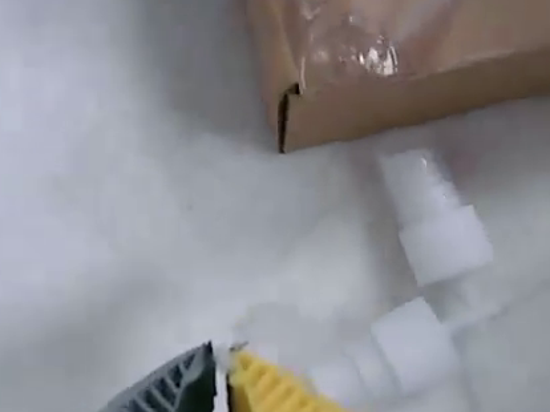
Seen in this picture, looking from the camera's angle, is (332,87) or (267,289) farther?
(267,289)

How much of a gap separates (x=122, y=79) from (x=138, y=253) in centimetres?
5.6

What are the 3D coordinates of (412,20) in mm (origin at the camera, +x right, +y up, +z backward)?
(44, 59, -196)

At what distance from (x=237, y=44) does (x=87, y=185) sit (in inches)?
2.56

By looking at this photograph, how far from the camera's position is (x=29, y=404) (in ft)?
0.565

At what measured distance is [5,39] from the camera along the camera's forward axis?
0.631 feet

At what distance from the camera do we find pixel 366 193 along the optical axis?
0.614 ft

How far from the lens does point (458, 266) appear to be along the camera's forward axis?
183mm

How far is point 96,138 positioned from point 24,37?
4.1 cm

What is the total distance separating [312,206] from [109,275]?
66 millimetres

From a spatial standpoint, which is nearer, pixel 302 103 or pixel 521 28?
pixel 302 103

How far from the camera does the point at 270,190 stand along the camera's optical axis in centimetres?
18.6

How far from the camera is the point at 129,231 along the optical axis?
0.182m

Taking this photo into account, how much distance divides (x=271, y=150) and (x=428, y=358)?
7.9 centimetres

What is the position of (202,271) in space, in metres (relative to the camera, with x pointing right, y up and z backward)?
(-0.022, -0.020, -0.181)

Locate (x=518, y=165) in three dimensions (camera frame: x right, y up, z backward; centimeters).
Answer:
(7.6, 1.2, -19.0)

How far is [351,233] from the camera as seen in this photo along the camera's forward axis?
0.606ft

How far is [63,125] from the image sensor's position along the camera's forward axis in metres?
0.188

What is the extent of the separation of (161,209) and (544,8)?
13.7cm

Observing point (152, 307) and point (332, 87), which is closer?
point (332, 87)

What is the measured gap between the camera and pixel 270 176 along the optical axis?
187 millimetres
